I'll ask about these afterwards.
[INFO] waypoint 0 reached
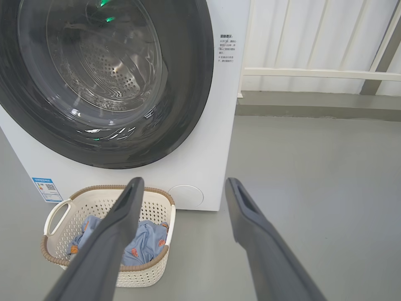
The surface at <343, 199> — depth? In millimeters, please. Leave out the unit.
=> 728
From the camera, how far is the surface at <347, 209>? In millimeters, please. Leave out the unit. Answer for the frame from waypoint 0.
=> 696
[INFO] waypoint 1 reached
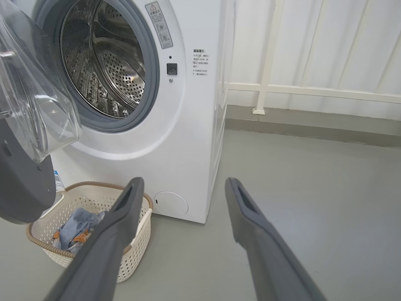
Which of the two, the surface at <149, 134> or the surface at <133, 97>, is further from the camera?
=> surface at <133, 97>
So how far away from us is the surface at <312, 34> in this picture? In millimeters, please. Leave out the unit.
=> 1096
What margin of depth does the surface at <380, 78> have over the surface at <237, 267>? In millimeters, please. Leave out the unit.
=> 564
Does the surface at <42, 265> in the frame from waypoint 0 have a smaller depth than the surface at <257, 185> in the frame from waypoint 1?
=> yes
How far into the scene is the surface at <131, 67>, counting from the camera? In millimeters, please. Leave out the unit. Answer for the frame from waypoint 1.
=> 746
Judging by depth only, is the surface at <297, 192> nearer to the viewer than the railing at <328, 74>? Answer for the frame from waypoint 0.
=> yes
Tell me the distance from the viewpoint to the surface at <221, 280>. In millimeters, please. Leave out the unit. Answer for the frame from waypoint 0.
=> 494
